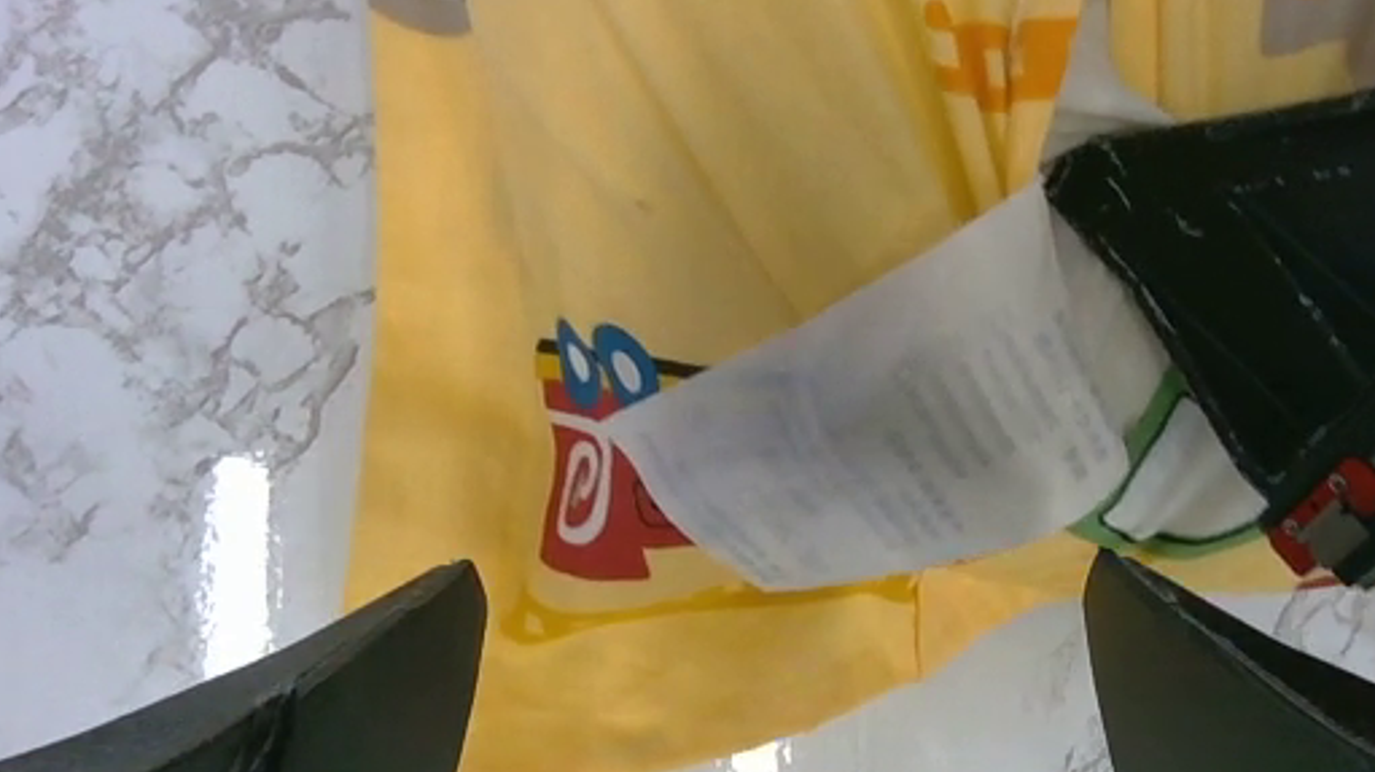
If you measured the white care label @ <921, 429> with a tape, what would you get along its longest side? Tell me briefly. Measured along its longest side, the white care label @ <921, 429> is about 68mm.
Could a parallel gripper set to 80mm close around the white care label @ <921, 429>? yes
